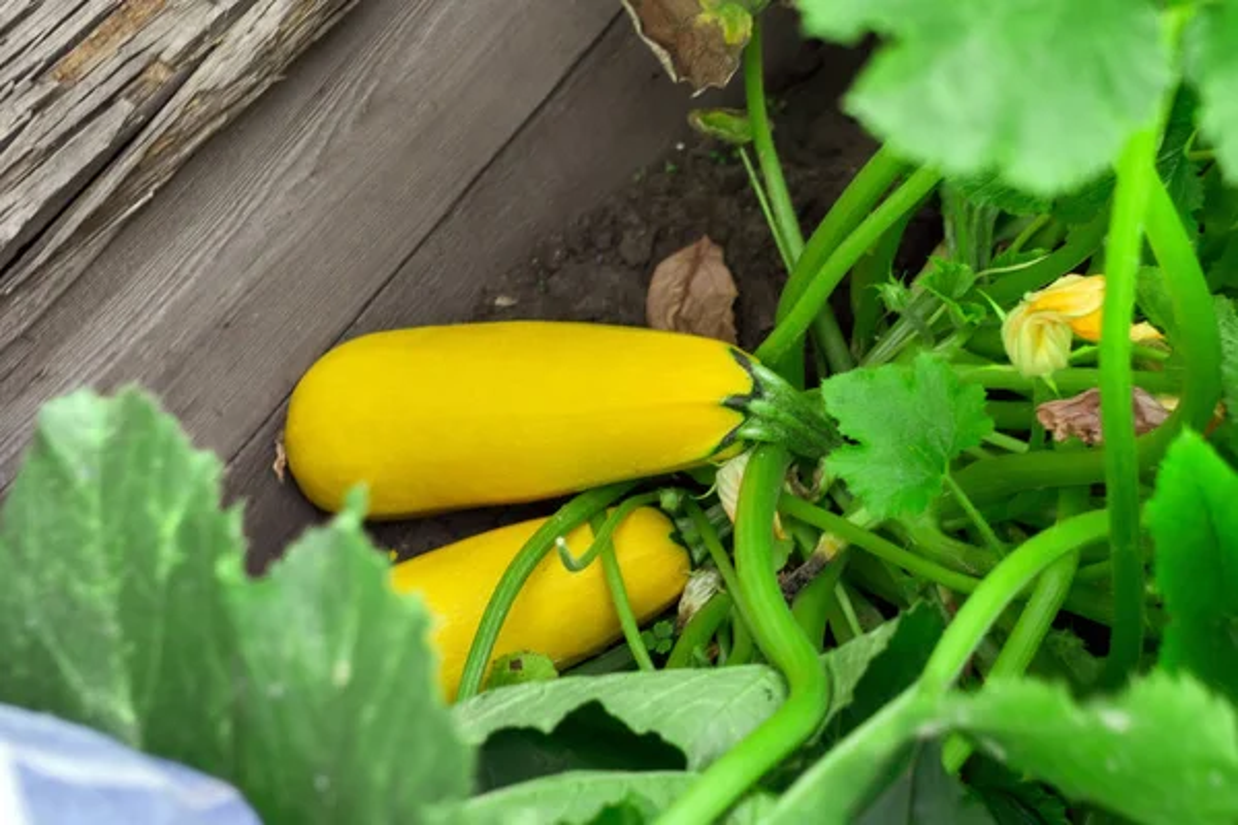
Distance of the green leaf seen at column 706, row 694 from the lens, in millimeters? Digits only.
668
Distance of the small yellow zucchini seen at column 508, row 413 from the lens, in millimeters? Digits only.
820
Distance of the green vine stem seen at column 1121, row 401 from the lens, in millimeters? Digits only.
608
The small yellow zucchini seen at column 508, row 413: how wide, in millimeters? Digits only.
78
